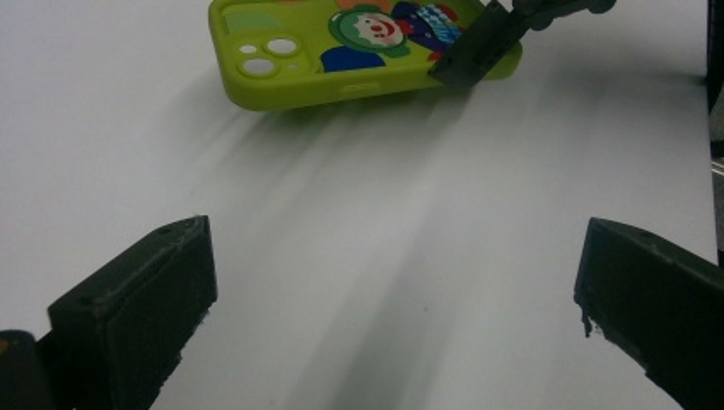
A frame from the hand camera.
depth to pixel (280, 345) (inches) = 5.9
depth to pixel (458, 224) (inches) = 7.4
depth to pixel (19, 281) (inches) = 6.1
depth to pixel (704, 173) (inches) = 8.9
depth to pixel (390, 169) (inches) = 8.0
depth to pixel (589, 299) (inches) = 3.4
